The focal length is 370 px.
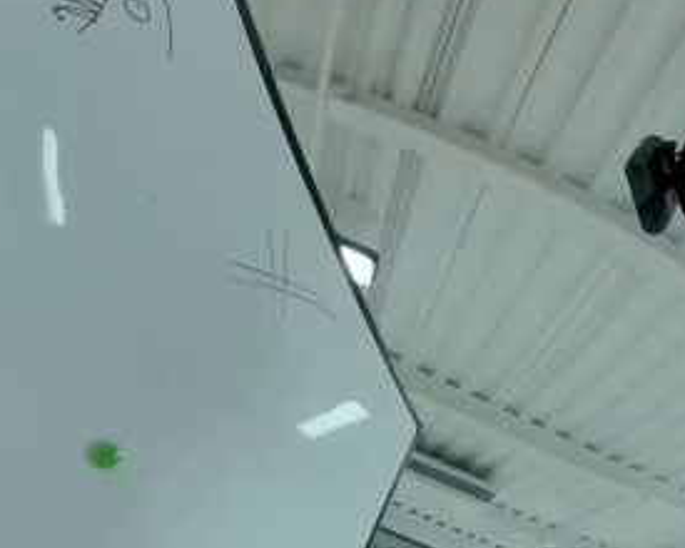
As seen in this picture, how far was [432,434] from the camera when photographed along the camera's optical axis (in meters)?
3.140

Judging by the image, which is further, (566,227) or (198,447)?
(566,227)

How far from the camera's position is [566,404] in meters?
2.181

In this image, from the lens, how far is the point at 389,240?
222.4 centimetres

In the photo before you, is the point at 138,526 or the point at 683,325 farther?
the point at 683,325

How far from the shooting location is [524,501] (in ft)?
10.033

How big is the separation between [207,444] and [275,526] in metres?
0.196

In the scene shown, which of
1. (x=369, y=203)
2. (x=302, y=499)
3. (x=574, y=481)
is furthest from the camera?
(x=574, y=481)

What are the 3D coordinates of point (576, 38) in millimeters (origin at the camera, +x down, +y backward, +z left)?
(-978, -1219, -809)

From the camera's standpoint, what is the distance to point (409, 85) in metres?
1.691

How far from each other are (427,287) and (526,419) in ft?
4.469

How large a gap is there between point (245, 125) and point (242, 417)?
0.416m

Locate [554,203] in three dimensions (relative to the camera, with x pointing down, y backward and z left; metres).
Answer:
(-0.344, -1.454, -0.869)

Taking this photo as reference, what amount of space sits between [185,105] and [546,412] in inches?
107.91

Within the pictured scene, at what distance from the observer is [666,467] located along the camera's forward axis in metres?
1.915

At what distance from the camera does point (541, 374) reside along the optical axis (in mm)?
2168

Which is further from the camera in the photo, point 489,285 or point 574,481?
point 574,481

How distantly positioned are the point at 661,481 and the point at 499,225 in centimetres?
263.5

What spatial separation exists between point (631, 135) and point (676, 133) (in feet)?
0.623

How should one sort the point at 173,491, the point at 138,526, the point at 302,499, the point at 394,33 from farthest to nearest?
the point at 394,33 > the point at 302,499 > the point at 173,491 > the point at 138,526

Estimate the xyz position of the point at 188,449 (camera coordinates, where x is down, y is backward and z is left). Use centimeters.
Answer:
(21.0, -46.0, 20.8)

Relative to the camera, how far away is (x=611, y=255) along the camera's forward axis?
1.527 m

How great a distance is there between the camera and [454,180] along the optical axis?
1807 millimetres
